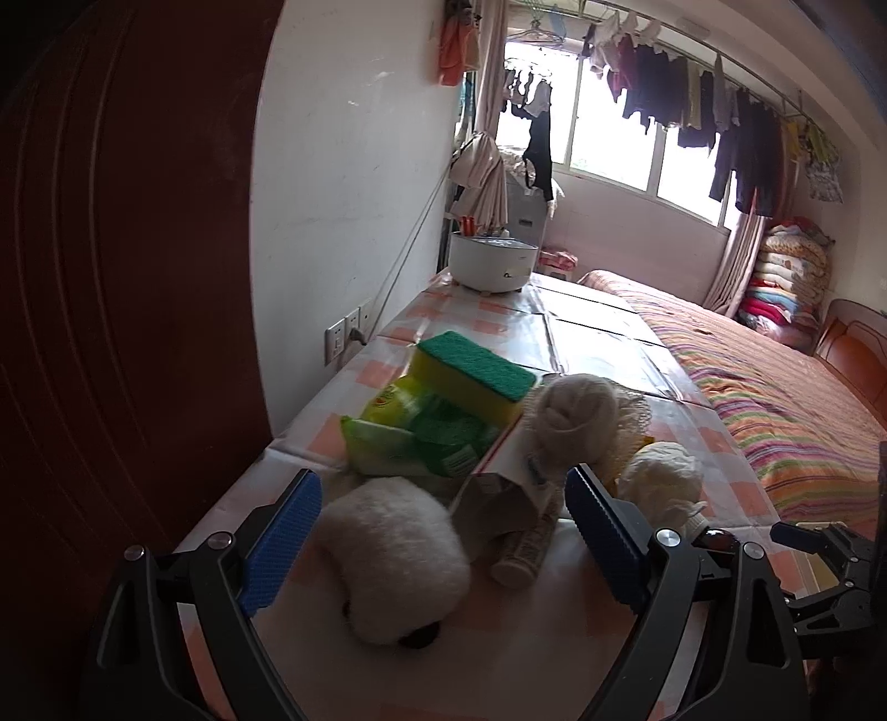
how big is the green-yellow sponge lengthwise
8.6 centimetres
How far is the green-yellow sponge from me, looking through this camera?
23.9 centimetres
